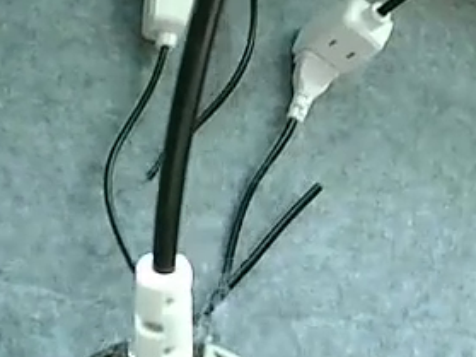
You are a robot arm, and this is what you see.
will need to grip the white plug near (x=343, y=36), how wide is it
Roughly 0.032 m.
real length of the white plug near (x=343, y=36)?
Roughly 0.054 m.
